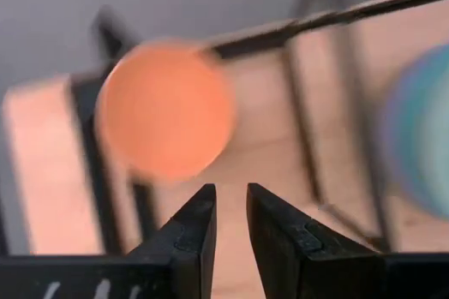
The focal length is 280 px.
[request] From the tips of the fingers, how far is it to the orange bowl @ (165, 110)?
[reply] 22.0 centimetres
